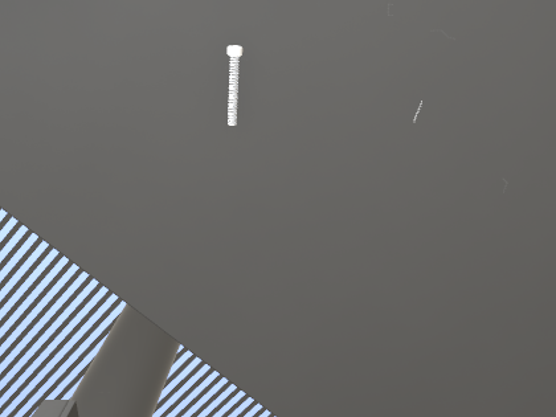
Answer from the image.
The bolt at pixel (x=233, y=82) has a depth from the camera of 27 cm.
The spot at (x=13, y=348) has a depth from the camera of 141 cm.
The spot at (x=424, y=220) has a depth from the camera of 29 cm.
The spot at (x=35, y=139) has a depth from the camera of 29 cm.
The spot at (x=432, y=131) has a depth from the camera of 27 cm.
